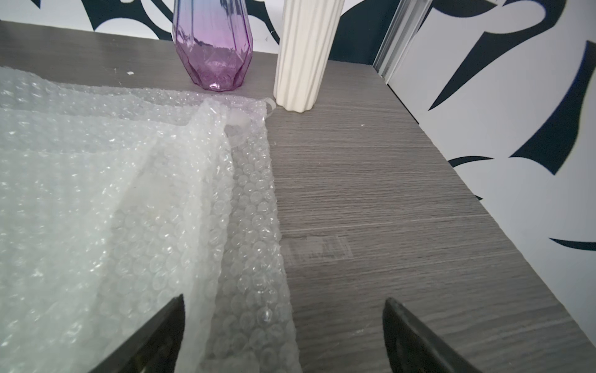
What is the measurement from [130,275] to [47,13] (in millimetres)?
463

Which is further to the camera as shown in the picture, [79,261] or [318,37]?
[318,37]

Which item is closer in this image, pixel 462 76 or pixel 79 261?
pixel 79 261

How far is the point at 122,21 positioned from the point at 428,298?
21.38 inches

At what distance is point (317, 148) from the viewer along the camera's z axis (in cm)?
23.7

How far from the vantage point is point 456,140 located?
33.3 cm

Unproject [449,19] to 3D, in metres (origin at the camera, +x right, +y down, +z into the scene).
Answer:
(0.261, -0.252, 0.335)

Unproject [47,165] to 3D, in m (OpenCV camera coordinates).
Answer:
(-0.166, -0.015, 0.144)

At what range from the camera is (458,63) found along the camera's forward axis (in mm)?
325

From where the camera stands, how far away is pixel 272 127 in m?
0.247

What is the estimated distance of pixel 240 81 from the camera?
274 mm

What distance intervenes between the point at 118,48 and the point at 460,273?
1.611ft

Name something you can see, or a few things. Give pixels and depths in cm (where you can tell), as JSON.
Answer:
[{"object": "faceted glass vase", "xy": [213, 48]}, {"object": "matte white vase", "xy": [303, 54], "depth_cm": 22.3}]

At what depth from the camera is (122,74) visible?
26.7cm

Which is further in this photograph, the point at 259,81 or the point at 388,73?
the point at 388,73

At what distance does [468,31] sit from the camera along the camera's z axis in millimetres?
309

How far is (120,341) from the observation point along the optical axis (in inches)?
4.13

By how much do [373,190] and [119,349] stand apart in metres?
0.208
